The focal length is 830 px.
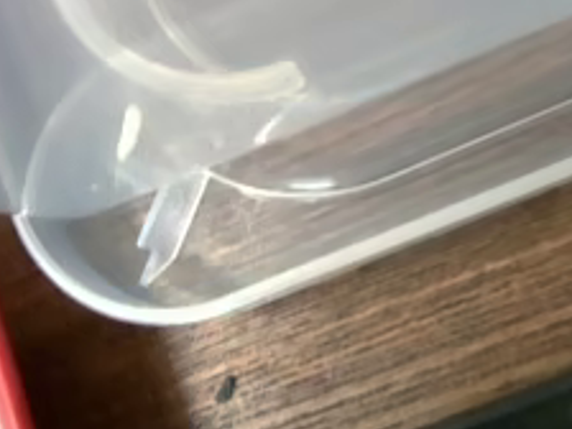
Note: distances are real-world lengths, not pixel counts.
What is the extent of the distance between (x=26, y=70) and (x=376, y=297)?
0.057 meters

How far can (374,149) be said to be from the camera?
102 millimetres

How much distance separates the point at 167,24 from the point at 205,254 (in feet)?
0.102

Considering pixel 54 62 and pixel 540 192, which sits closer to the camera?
pixel 540 192

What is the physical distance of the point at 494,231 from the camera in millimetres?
98

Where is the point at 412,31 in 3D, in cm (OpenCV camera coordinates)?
(1.6, -2.3, 10.2)

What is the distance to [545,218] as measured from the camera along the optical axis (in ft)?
0.315

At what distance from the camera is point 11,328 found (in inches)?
4.66

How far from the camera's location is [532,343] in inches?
3.73

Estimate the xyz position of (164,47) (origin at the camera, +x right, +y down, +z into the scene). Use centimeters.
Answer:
(-1.5, -2.2, 11.3)

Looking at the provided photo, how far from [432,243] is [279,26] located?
3.4 cm

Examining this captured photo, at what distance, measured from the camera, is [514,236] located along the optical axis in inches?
3.81

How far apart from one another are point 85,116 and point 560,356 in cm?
6.9

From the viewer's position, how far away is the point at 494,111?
0.320 feet

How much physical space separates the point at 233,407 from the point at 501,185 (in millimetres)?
44

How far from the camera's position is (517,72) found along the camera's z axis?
0.319ft

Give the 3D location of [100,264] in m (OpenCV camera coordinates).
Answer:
(-0.023, 0.006, 0.111)

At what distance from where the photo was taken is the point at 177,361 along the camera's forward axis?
109 millimetres

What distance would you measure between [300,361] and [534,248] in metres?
0.032
